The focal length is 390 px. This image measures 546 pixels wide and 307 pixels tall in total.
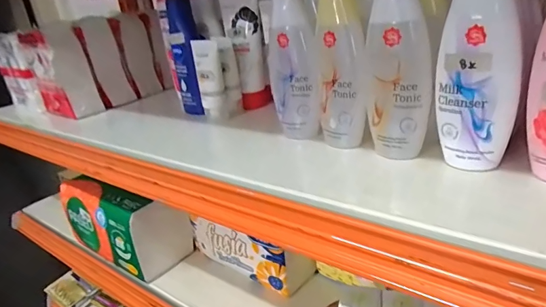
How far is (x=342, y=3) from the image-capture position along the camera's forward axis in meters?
0.312

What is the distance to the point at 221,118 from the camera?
0.484 m

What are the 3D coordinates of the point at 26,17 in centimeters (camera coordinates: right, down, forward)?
(-89.7, -49.5, 142.9)

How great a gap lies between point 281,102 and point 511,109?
194 mm

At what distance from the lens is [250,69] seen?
1.639 feet

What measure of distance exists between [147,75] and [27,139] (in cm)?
21.5

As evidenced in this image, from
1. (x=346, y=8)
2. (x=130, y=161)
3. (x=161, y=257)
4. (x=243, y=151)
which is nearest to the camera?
(x=346, y=8)

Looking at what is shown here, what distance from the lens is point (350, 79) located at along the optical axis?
32.8 cm

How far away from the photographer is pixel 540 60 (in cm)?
24.1

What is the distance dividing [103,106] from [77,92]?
5.0cm

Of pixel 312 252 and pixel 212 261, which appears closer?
pixel 312 252

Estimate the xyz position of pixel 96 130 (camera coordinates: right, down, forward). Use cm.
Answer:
(-25.6, -3.3, 56.9)

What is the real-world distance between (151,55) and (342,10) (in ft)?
1.504

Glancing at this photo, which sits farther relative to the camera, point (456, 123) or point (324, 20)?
point (324, 20)

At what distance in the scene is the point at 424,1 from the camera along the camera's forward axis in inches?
11.46

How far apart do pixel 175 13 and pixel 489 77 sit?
1.205 feet

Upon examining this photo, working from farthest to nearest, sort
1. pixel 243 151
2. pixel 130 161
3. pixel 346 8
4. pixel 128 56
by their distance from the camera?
pixel 128 56, pixel 243 151, pixel 130 161, pixel 346 8

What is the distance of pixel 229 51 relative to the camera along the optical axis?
467mm

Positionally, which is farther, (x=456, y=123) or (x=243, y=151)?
(x=243, y=151)

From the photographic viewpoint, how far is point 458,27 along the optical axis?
0.257 m

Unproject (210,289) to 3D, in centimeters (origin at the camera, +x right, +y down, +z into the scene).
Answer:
(-8.2, 17.6, 51.0)

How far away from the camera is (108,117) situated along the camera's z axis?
59.6cm

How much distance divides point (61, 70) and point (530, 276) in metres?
0.592
